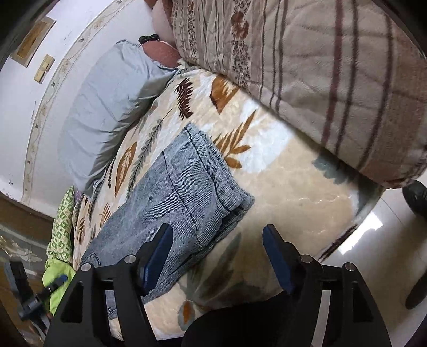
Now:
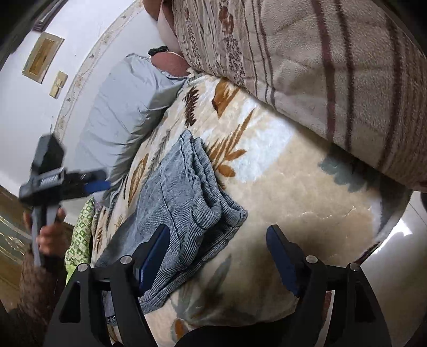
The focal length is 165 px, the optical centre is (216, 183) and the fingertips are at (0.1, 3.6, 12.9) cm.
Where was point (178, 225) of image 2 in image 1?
[192, 211]
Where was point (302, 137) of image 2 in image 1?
[299, 139]
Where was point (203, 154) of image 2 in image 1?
[214, 147]
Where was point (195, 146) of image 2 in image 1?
[206, 139]
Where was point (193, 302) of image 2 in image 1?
[203, 282]
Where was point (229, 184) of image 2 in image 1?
[236, 174]
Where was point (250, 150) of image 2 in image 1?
[254, 146]
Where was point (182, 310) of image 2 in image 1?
[191, 292]
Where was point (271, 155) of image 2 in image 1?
[273, 152]
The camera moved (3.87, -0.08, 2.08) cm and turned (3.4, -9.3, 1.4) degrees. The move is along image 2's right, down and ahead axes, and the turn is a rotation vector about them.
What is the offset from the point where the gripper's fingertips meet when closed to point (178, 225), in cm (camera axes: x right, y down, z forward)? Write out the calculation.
In image 1: (192, 211)
Lens distortion: small
Corrected for the turn = (192, 211) rotated by (-3.4, 9.3, -1.4) degrees = (220, 221)
Parallax in x = 220 − 178 = 42 px
Pixels from centre = 220 − 216 = 4 px
Depth = (focal length × move right − pixels from centre × move ahead) / parallax = (165 × 3.87 − 4 × 2.08) / 42 = (638.55 − 8.32) / 42 = 630.23 / 42 = 15.0 cm
Right of the camera ≈ -3.7 cm
Down from the camera ≈ 4.0 cm
From the fingertips = (right, down, depth) − fingertips = (-3.7, 4.0, 15.0) − (0.1, 3.6, 12.9) = (-3.8, 0.4, 2.1) cm
Between the fingers? no
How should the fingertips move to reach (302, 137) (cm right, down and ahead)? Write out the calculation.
In image 1: (299, 139)
Lens distortion: too large to triangulate
Estimated depth ≈ 11.7 cm
Right of the camera ≈ 7.0 cm
Down from the camera ≈ -3.8 cm
From the fingertips = (right, down, depth) − fingertips = (7.0, -3.8, 11.7) − (0.1, 3.6, 12.9) = (6.9, -7.4, -1.2) cm
Between the fingers? no
